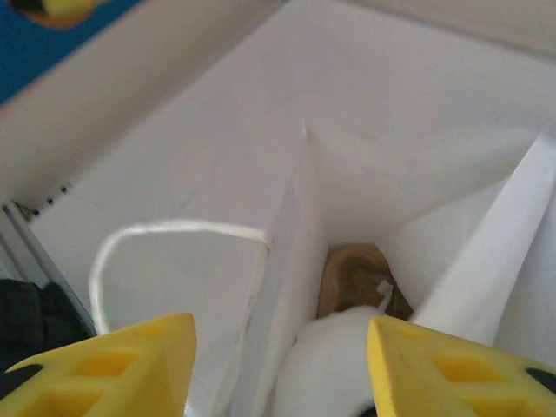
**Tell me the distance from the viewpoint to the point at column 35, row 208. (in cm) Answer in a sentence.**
From where the picture was taken, the point at column 35, row 208 is about 59.6 cm away.

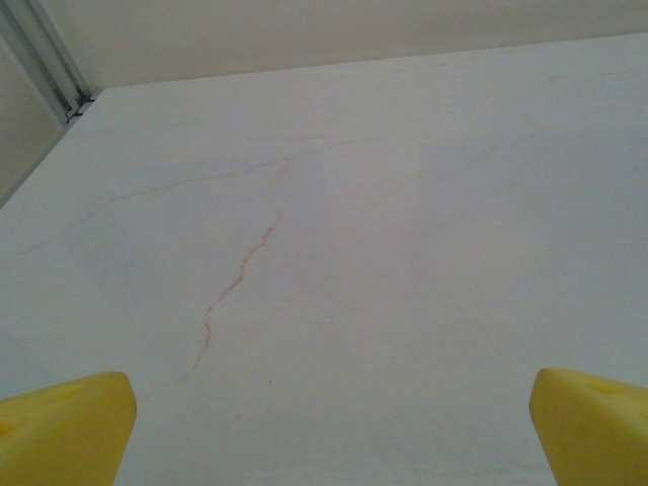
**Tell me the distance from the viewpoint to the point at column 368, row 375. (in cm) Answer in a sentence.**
From where the picture was taken, the point at column 368, row 375 is about 17.0 cm away.

